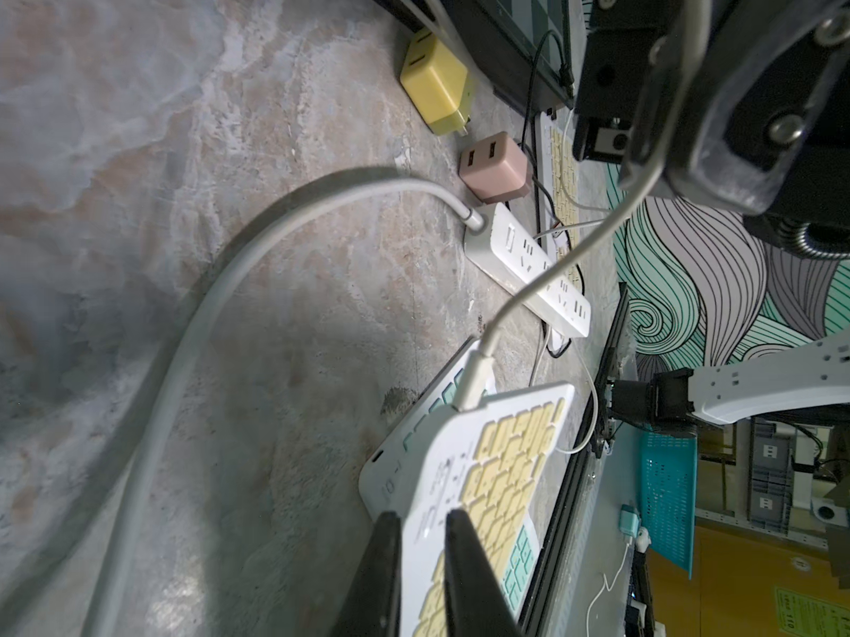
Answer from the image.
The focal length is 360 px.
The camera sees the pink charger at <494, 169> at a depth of 10.1 in.
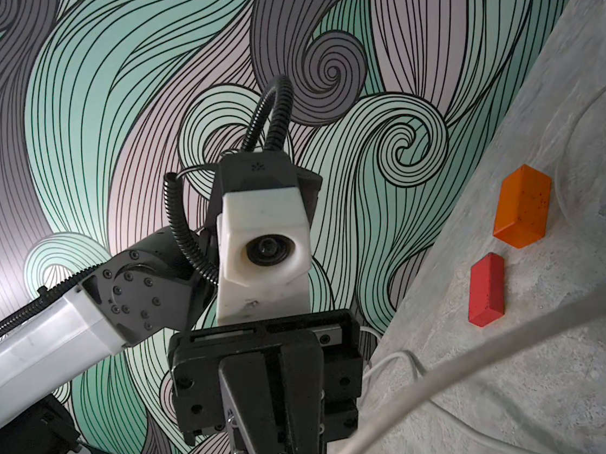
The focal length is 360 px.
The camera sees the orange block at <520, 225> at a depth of 11.8 in.
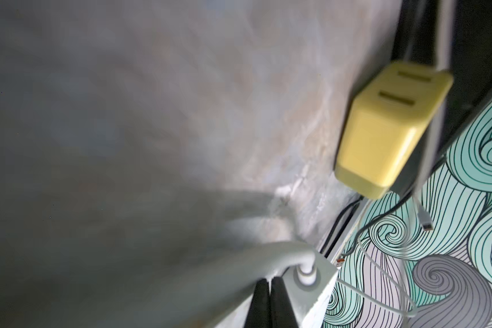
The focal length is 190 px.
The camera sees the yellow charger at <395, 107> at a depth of 2.7 in.
